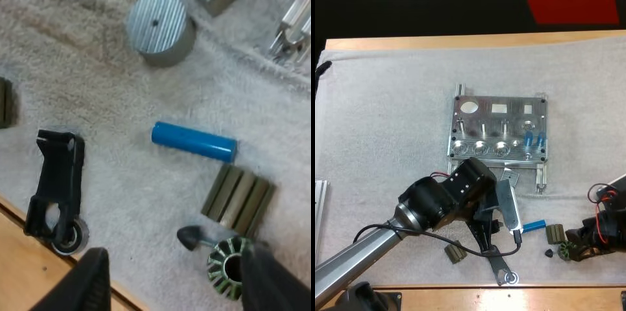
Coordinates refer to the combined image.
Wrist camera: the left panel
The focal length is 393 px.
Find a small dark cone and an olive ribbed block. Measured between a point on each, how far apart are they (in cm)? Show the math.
Small dark cone: pixel (192, 236), depth: about 28.9 cm
Olive ribbed block: pixel (237, 199), depth: about 27.2 cm
Difference in the image plane: about 4.2 cm
Depth difference = 28.9 - 27.2 = 1.7 cm
Distance = sqrt(difference in the image plane^2 + depth difference^2) = sqrt(4.2^2 + 1.7^2) = 4.5 cm
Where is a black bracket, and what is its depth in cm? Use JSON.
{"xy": [55, 191], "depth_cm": 32.9}
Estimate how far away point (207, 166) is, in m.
0.31
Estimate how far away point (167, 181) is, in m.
0.32
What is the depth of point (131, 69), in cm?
33.9
